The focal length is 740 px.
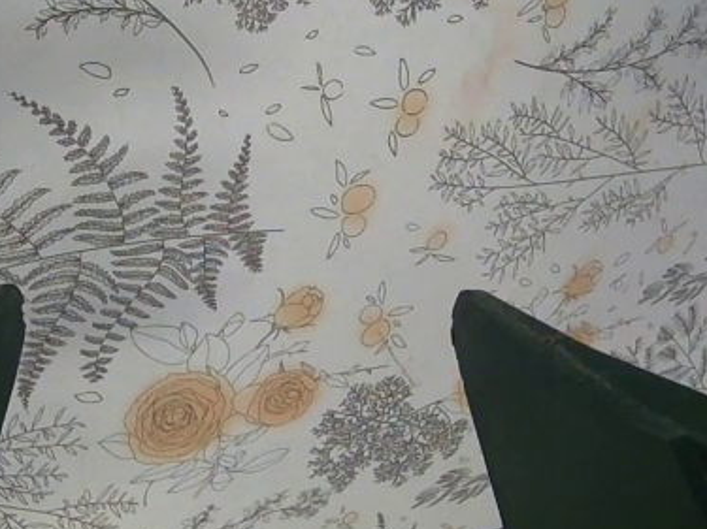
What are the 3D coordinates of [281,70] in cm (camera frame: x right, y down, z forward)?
(-2.1, -5.7, 21.2)

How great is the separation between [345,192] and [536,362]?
0.460 feet

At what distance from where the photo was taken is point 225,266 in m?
0.236

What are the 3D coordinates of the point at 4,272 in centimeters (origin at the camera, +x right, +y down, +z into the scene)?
(-9.8, 0.3, 19.8)

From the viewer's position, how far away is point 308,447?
0.302m

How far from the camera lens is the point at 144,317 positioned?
0.230 meters

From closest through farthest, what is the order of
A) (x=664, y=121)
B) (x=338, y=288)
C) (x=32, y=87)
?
(x=32, y=87)
(x=338, y=288)
(x=664, y=121)

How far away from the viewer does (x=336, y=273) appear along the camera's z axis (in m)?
0.263

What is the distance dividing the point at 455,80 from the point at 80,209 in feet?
0.419

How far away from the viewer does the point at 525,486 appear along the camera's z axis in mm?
121

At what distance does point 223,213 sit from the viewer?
0.743 feet

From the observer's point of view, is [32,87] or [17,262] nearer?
[32,87]

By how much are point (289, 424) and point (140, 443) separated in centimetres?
6.0

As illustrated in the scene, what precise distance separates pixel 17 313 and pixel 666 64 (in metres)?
0.256

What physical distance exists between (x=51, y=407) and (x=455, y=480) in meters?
0.207

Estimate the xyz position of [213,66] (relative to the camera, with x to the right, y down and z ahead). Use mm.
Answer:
(-39, -55, 200)

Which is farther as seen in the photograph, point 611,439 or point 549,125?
point 549,125

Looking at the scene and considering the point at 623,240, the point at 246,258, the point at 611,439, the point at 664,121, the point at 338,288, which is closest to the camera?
the point at 611,439

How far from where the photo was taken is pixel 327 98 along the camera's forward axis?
225 millimetres

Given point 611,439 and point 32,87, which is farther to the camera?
point 32,87

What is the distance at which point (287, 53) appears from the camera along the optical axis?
0.210m

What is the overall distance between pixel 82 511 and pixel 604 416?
0.714ft

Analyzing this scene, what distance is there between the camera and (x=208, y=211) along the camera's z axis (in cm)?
22.3
